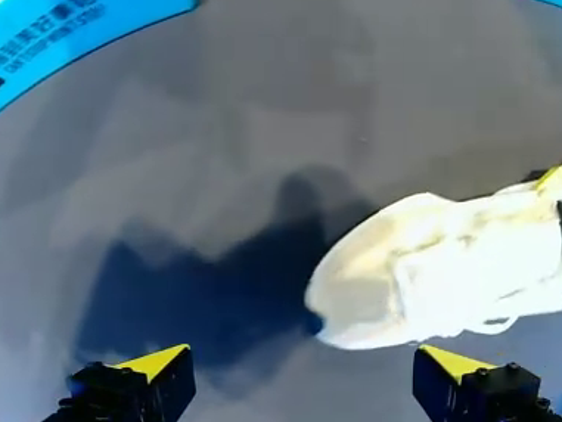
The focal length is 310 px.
Operator: What's the distance to the spot at pixel (422, 109) from the camera position?
Robot: about 26.0 centimeters
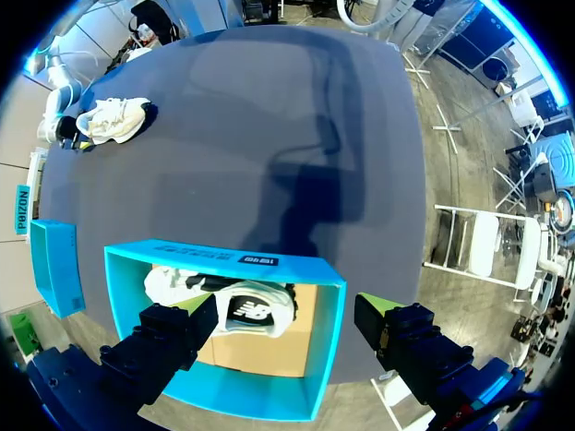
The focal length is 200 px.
Operator: What's the distance to the spot at pixel (342, 247) from the camera position?
Robot: about 35.2 centimeters
